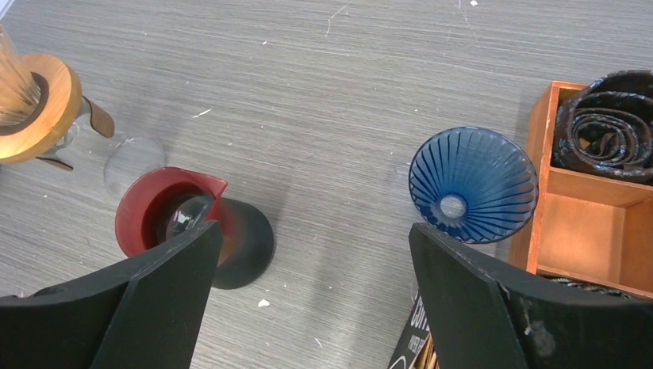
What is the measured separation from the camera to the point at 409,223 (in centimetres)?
34.0

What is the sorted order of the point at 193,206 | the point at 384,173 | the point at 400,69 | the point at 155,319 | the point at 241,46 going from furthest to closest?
the point at 241,46 > the point at 400,69 > the point at 384,173 > the point at 193,206 > the point at 155,319

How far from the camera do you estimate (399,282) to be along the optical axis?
0.32m

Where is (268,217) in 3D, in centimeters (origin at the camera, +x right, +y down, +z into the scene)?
(-6.2, 3.5, 36.3)

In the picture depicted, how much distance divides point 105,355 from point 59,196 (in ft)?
1.46

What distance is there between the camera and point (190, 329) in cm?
11.6

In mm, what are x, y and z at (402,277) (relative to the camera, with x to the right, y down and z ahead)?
(72, 88, 324)

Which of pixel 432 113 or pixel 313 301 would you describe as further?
pixel 432 113

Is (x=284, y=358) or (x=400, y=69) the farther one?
(x=400, y=69)

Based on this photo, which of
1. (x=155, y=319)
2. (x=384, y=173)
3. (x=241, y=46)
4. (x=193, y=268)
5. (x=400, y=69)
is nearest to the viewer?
(x=155, y=319)

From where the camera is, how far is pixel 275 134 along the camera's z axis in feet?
1.30

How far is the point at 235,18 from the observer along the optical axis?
0.47 metres

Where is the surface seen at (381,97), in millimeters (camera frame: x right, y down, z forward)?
(62, -99, 392)

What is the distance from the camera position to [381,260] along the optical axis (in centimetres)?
33.2

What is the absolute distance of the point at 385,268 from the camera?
0.33m

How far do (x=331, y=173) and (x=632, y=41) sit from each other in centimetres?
34.9

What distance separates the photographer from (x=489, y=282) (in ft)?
0.27

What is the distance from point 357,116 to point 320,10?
16.8 cm

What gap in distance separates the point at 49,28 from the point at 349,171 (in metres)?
0.53

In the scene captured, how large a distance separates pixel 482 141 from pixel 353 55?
0.20 metres

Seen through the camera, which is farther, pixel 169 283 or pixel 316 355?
pixel 316 355

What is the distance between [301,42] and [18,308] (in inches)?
17.11

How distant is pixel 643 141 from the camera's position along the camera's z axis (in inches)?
11.44
